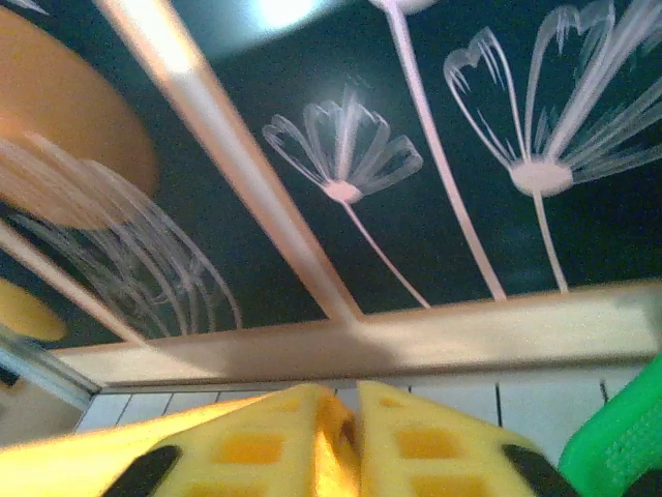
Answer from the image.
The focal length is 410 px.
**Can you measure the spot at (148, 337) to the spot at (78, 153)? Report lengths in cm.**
31.6cm

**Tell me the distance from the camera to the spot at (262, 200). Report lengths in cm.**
36.1cm

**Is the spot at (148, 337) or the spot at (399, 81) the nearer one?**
the spot at (399, 81)

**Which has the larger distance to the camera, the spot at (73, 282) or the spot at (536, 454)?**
the spot at (73, 282)

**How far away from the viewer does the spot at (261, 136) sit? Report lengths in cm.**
31.4cm

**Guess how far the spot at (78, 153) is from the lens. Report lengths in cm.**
36.2cm

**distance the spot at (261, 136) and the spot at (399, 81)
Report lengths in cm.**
11.2cm

